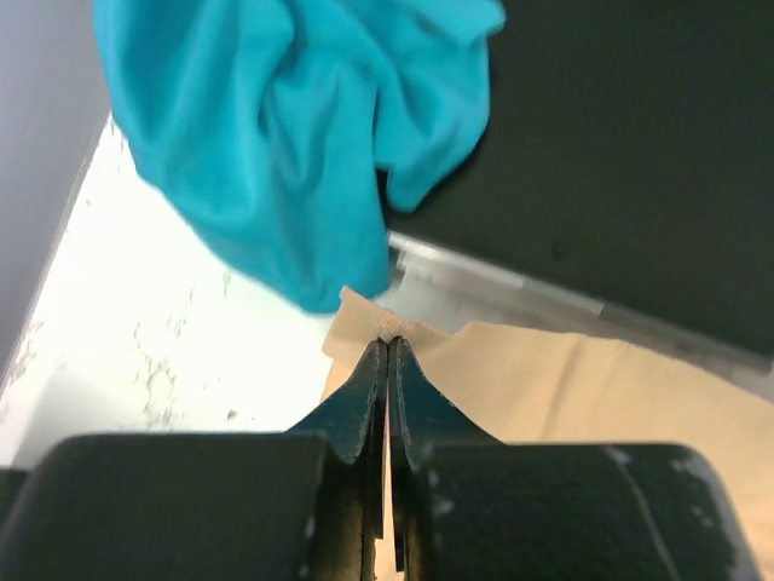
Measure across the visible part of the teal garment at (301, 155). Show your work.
Real span ~ 16.8 cm
Endpoints: (133, 155), (467, 155)
Span in pixels = 467 - 133 = 334 px
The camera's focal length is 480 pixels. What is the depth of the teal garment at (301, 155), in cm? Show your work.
Depth = focal length * real span / span in pixels = 480 * 16.8 / 334 = 24.1 cm
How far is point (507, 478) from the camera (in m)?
0.032
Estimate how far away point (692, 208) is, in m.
0.251
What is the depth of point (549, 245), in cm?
25.7
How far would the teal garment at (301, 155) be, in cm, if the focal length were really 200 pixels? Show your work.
Depth = focal length * real span / span in pixels = 200 * 16.8 / 334 = 10.1 cm
